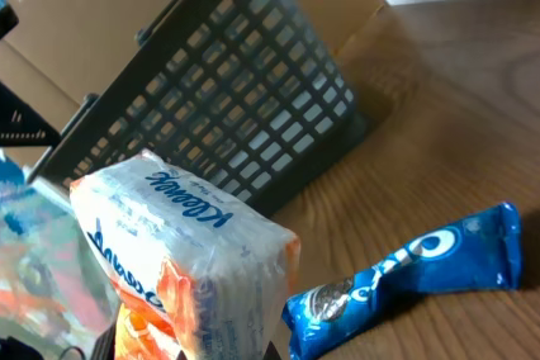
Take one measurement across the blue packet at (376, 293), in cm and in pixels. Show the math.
True size ≈ 17.7 cm
Endpoints: (289, 326), (519, 242)
Size in pixels = √((519 - 289)² + (326 - 242)²) = 245 px
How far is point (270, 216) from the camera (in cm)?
57.9
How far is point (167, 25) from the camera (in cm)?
43.4
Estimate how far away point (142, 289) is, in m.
0.081
